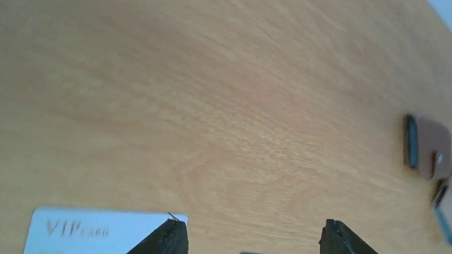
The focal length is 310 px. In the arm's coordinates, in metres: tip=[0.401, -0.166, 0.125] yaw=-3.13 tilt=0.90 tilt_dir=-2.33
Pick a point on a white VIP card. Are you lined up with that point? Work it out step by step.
White VIP card: pixel (73, 244)
Where the gripper would land, going straight down: (126, 204)
Gap right in the picture ≈ -0.026 m
Gap up in the picture ≈ -0.020 m
Picture right, in the arm's axes = (cos(yaw), sin(yaw)) = (cos(-3.13), sin(-3.13)) = (-1.000, -0.012)
Picture up, in the arm's axes = (-sin(yaw), cos(yaw)) = (0.012, -1.000)
Move = gap right · picture right + gap up · picture up = -0.026 · (-1.000, -0.012) + (-0.020) · (0.012, -1.000) = (0.026, 0.020) m
Target = tip + move = (0.401, -0.166) + (0.026, 0.020) = (0.427, -0.146) m
Length of the move = √(0.026² + 0.020²) = 0.033 m
Lined up (within 0.02 m)? 0.033 ≥ 0.02, so no
